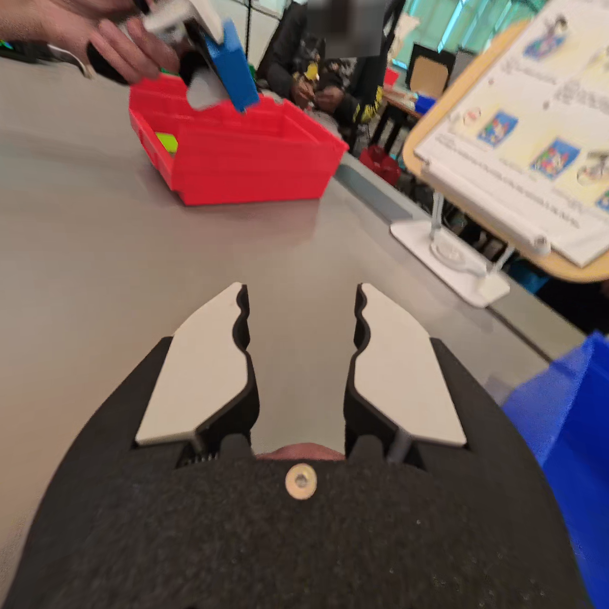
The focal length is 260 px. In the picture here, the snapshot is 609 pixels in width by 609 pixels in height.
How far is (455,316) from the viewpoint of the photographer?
394 mm

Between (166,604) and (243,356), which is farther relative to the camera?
(243,356)

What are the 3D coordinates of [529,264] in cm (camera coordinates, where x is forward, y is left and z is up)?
(165.9, -145.9, 26.0)

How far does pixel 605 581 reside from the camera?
8.25 inches

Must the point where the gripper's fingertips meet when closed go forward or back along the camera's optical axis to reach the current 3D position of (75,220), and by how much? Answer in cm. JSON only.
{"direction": "forward", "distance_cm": 15.2}

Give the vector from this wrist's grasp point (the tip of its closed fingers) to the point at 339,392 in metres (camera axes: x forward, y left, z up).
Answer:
(0.109, -0.036, -0.097)

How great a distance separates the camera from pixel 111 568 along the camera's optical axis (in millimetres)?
39

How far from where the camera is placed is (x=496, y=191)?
1.177 ft

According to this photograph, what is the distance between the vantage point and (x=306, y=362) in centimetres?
26.5

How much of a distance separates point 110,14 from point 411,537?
17.71 inches

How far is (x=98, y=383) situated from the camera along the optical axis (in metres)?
0.197

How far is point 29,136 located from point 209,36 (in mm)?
342

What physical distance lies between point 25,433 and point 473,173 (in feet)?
1.817

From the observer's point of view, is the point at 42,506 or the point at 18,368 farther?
the point at 18,368

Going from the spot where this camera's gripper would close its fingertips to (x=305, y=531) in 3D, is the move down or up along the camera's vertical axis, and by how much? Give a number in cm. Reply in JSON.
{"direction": "down", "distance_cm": 4.8}

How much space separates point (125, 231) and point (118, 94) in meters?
0.482

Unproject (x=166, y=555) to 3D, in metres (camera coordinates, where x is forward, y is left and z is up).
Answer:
(0.040, 0.022, -0.040)

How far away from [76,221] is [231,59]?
0.795 ft

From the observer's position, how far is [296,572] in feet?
0.128

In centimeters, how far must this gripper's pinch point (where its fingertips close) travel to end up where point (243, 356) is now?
6.9

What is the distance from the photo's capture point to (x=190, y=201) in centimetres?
36.5

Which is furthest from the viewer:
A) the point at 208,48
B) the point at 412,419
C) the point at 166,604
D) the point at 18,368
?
the point at 208,48

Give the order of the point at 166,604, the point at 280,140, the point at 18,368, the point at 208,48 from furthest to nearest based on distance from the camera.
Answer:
the point at 280,140, the point at 208,48, the point at 18,368, the point at 166,604

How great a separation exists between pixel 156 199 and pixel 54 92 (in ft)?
1.246

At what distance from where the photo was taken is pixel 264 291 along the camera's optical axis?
1.018 feet

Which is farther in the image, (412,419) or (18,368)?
(18,368)

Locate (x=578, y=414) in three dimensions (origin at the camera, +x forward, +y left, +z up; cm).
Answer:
(28.8, -30.9, -12.4)
